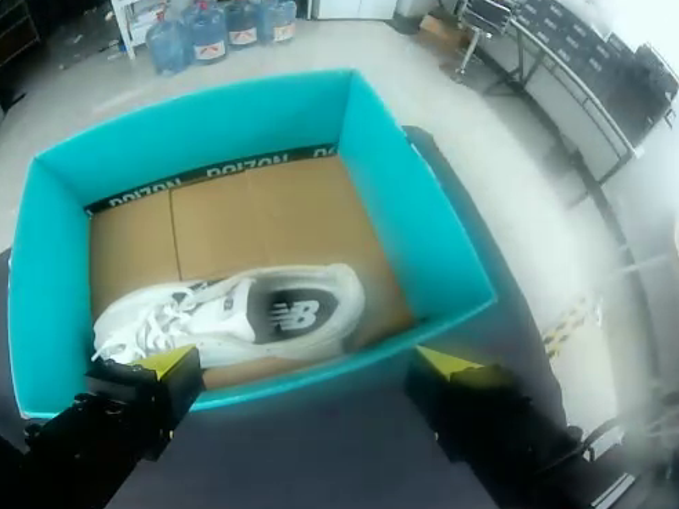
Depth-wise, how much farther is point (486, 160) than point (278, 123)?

Roughly 129.4 cm.

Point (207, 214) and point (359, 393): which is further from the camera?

Point (207, 214).

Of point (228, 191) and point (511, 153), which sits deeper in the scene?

Point (511, 153).

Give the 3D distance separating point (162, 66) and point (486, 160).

Roughly 228.7 cm.

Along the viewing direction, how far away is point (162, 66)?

Roughly 144.6 cm.

